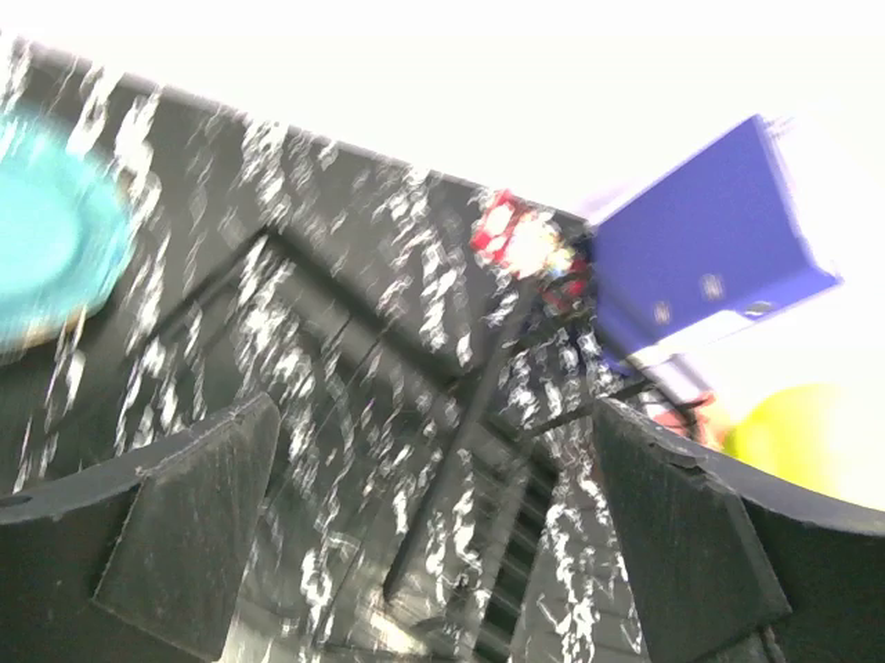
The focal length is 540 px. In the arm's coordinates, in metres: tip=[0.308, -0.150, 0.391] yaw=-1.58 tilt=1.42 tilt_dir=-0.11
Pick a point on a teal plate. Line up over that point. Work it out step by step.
Teal plate: pixel (65, 234)
Where the gripper would land: (178, 556)
Offset right in the picture ≈ -0.150 m
Offset up in the picture ≈ 0.230 m
Picture right, in the arm's axes = (cos(yaw), sin(yaw)) = (cos(-1.58), sin(-1.58)) = (-0.009, -1.000)
Picture up, in the arm's axes = (-sin(yaw), cos(yaw)) = (1.000, -0.009)
Move = offset right · picture right + offset up · picture up = -0.150 · (-0.009, -1.000) + 0.230 · (1.000, -0.009) = (0.231, 0.148) m
New position = tip + move = (0.308, -0.150) + (0.231, 0.148) = (0.539, -0.002) m
Distance to move = √(0.231² + 0.148²) = 0.274 m
Already lined up (within 0.02 m)? 0.274 ≥ 0.02, so no
